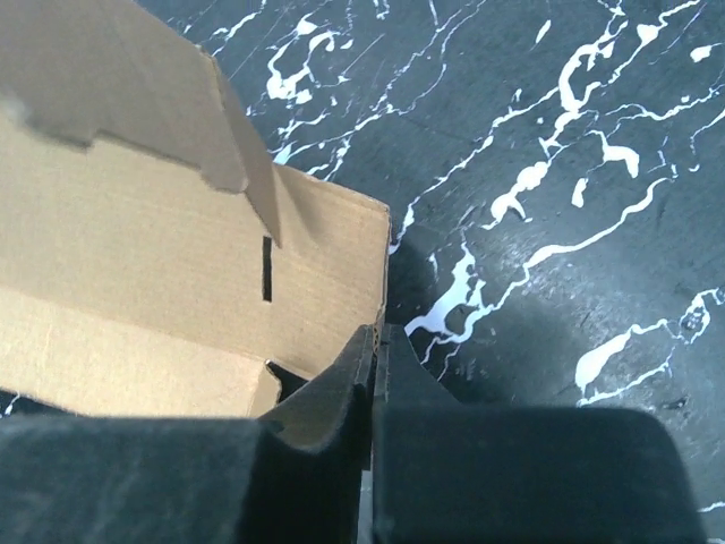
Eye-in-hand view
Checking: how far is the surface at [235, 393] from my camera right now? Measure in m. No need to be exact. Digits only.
0.22
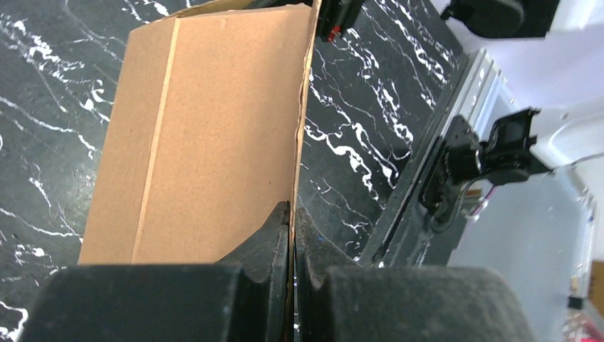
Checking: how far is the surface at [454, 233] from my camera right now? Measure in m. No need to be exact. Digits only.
0.51
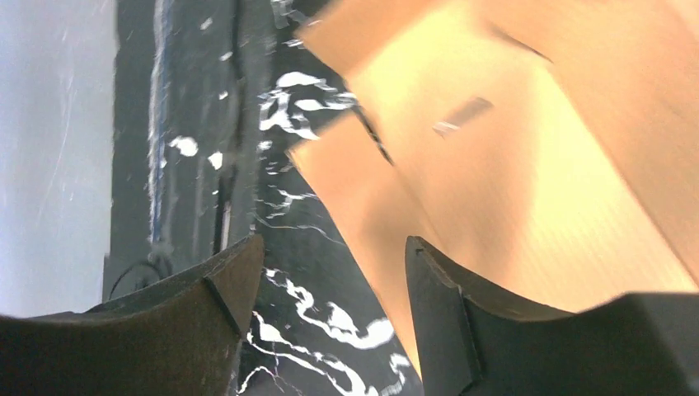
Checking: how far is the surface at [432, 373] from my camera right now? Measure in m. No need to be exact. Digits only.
0.10
